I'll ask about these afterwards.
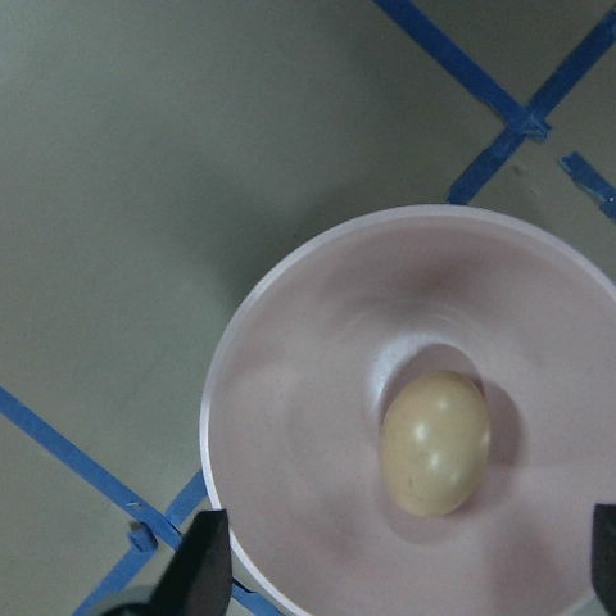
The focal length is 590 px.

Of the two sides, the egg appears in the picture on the right.
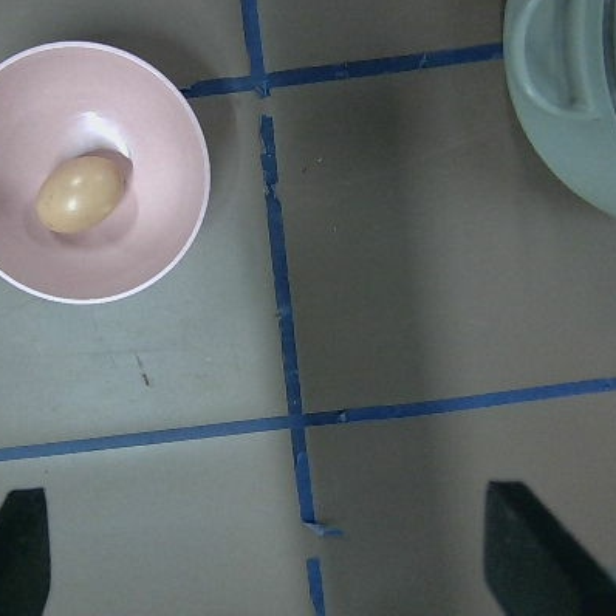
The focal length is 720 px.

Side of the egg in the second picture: left.
